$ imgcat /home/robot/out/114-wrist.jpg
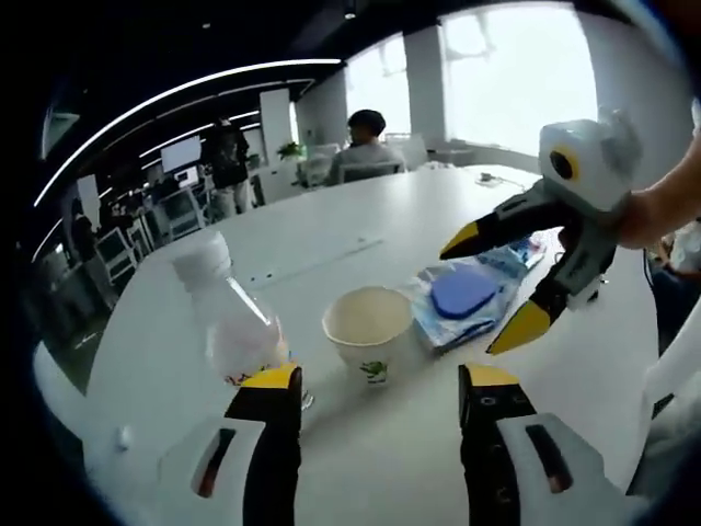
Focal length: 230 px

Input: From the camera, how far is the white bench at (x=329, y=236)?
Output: Estimated at 51.7 centimeters.
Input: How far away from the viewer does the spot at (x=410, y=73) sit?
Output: Estimated at 222.4 centimeters.
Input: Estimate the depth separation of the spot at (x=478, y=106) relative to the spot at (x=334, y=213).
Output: Close to 121.7 centimeters.
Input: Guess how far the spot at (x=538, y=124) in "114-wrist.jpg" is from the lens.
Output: 143.2 centimeters or so.
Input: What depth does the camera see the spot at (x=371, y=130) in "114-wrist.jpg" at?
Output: The camera is 128.0 centimeters from the spot at (x=371, y=130) in "114-wrist.jpg".
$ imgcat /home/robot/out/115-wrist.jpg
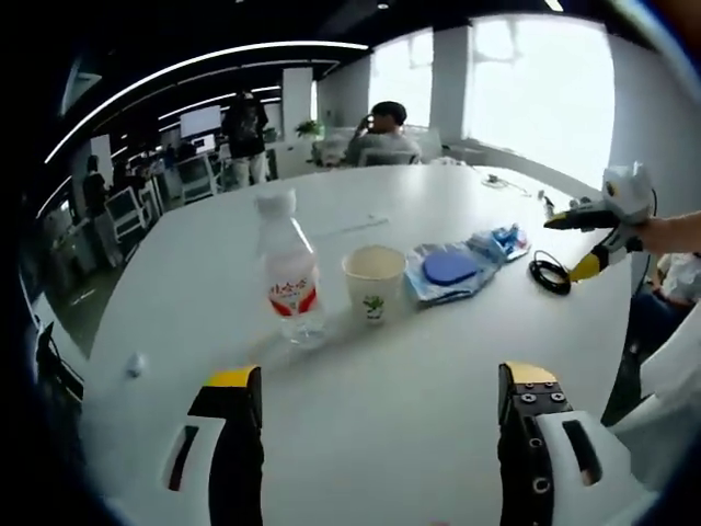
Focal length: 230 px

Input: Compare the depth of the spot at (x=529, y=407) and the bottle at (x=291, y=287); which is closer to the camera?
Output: The nearer one is the spot at (x=529, y=407).
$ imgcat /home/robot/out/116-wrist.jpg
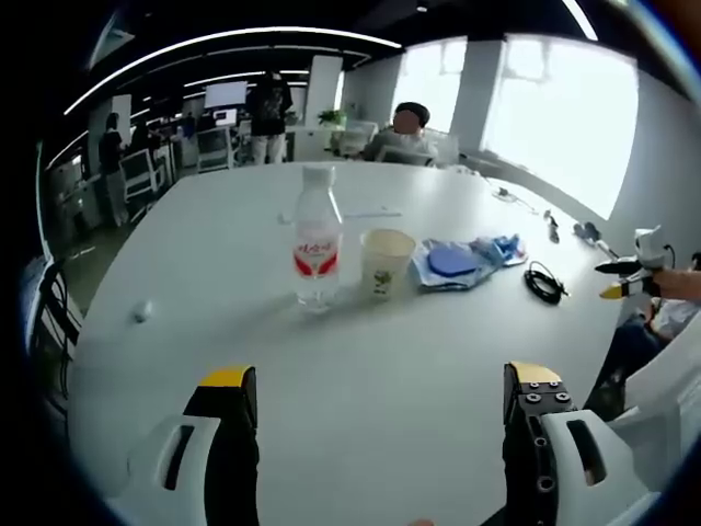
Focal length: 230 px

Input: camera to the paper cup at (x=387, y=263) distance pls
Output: I'd estimate 27.9 centimeters.
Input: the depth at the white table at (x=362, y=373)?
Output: 23.2 centimeters from the camera.
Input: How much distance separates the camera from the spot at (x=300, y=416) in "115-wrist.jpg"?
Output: I'd say 18.7 centimeters.
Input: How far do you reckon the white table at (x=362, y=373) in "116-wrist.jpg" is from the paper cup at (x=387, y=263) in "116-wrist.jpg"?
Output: About 13.0 centimeters.
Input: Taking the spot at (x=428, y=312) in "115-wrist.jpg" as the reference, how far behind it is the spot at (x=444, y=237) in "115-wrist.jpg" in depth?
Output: Estimated 17.8 centimeters.
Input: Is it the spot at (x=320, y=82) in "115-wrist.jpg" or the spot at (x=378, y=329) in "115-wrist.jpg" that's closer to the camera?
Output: The spot at (x=378, y=329) in "115-wrist.jpg", by the look of it.
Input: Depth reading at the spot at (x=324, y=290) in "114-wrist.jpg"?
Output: 34.8 centimeters or so.
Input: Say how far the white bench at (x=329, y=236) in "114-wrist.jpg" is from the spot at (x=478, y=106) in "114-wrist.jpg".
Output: The distance is about 249.0 centimeters.
